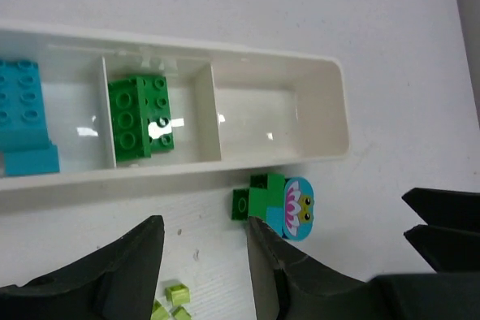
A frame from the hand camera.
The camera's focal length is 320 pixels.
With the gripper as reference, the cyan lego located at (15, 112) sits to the left.
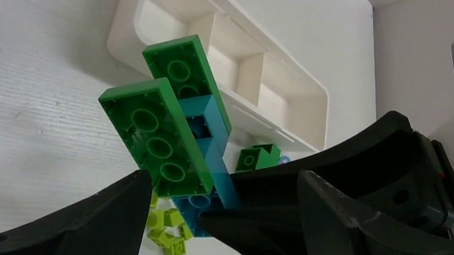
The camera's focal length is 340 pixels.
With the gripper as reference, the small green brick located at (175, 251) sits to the left.
